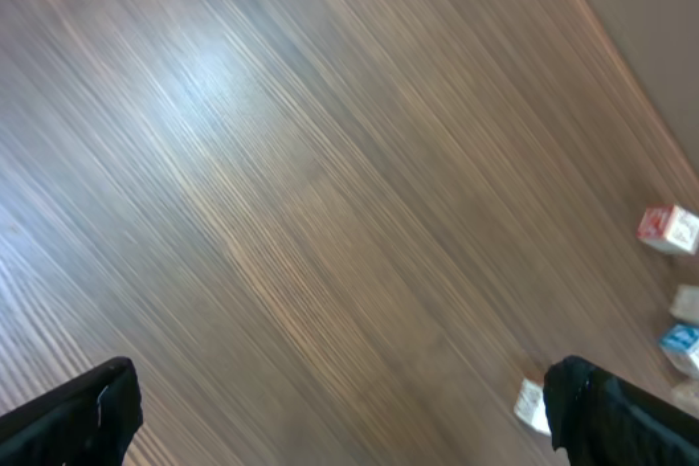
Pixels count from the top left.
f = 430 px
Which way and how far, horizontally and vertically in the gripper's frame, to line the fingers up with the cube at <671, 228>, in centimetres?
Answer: It's 26.7 centimetres right and 8.4 centimetres down.
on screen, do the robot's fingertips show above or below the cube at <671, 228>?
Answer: The robot's fingertips appear below the cube at <671, 228> in the picture.
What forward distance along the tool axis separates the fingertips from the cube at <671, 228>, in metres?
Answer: Approximately 0.248 metres.
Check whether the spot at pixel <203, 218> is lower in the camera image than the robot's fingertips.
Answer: No.
